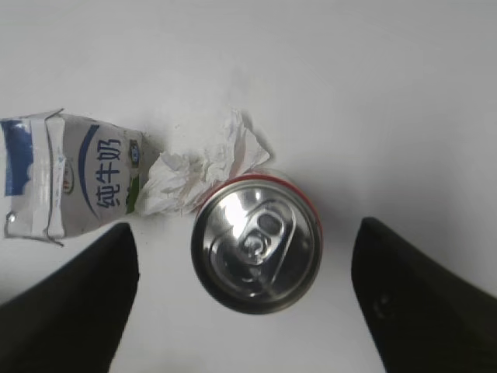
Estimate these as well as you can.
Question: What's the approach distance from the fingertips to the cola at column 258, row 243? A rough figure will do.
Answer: 3 cm

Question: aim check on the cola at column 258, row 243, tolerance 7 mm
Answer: no

